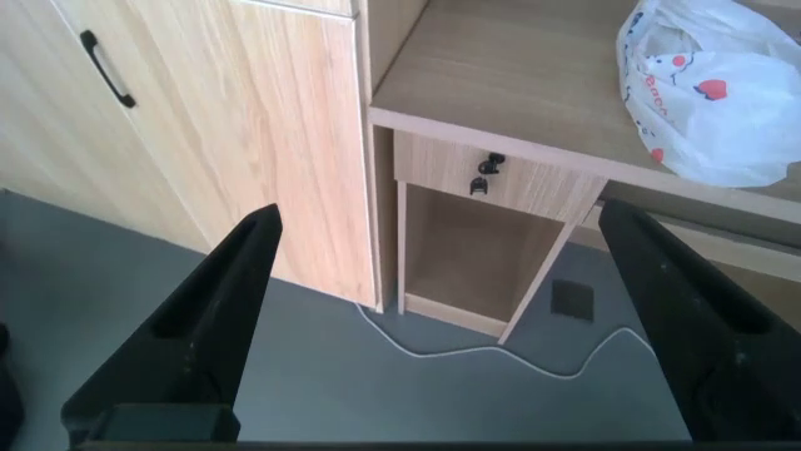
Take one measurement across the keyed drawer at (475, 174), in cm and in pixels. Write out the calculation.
Physical span ~ 28.3 cm
Opposite edges: (395, 156), (594, 201)
Span in pixels = sqrt((594 - 395)**2 + (201 - 156)**2) = 204 px
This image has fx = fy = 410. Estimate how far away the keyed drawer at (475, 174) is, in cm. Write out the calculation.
Distance from the camera = focal length * physical span / span in pixels = 410 * 28.3 / 204 = 56.9 cm
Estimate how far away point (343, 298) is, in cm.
110.3
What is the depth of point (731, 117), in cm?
40.3
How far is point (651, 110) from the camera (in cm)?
46.9
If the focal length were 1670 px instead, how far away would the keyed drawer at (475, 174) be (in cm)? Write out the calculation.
Distance from the camera = focal length * physical span / span in pixels = 1670 * 28.3 / 204 = 231.7 cm
